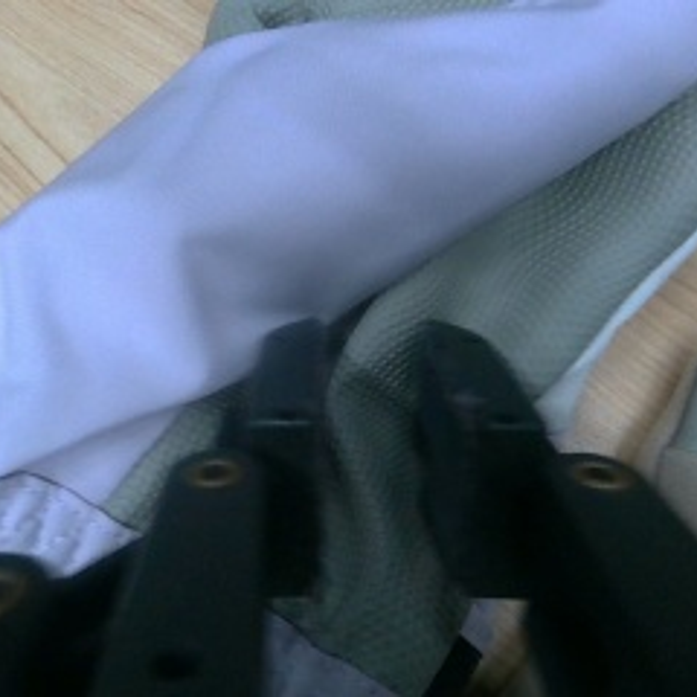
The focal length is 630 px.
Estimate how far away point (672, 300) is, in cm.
11.9
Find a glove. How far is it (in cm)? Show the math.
Location: (323, 152)
Opposite edges: (69, 171), (237, 378)
Span in pixels = sqrt((237 - 69)^2 + (378 - 171)^2) = 267 px
True span: about 3.8 cm
Depth = focal length * true span / span in pixels = 630 * 3.8 / 267 = 9.0 cm
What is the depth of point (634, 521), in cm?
6.3
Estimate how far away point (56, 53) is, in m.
0.15
